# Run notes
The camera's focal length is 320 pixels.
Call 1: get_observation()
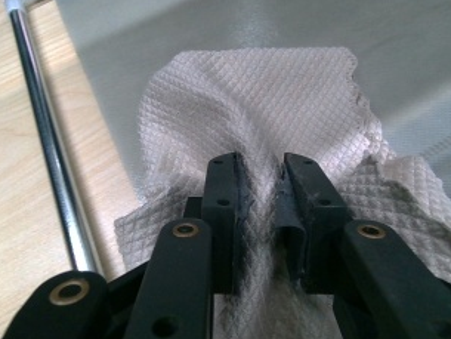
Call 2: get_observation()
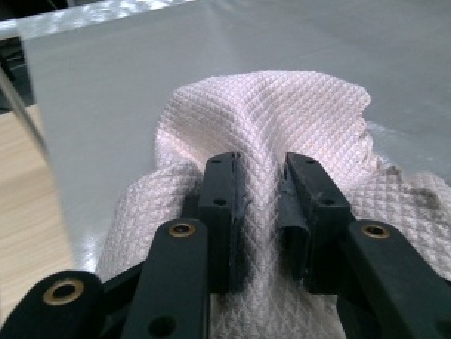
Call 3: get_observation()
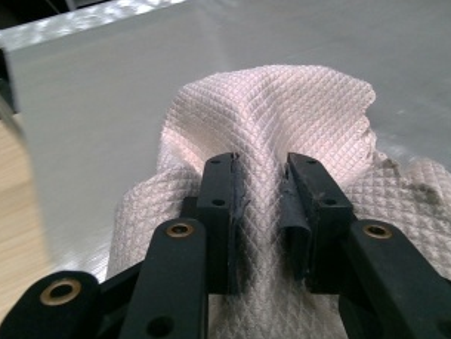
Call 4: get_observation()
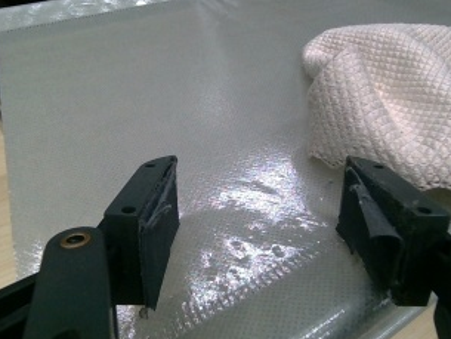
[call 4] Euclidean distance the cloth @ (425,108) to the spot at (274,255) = 0.092 meters
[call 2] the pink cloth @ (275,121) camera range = 0.127 meters
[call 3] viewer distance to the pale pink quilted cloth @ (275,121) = 0.121 meters
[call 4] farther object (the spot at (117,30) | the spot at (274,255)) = The spot at (117,30)
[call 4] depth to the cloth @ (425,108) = 0.132 meters
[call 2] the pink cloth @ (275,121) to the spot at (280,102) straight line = 0.012 meters
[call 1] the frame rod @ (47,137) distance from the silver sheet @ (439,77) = 0.182 meters
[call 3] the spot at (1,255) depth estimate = 0.326 meters
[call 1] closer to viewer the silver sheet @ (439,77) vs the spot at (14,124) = The silver sheet @ (439,77)
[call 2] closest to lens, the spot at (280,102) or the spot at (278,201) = The spot at (278,201)
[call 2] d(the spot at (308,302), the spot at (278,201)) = 0.028 meters
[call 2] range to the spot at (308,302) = 0.085 meters
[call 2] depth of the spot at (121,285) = 0.068 meters
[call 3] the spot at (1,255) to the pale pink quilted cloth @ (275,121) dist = 0.334 meters
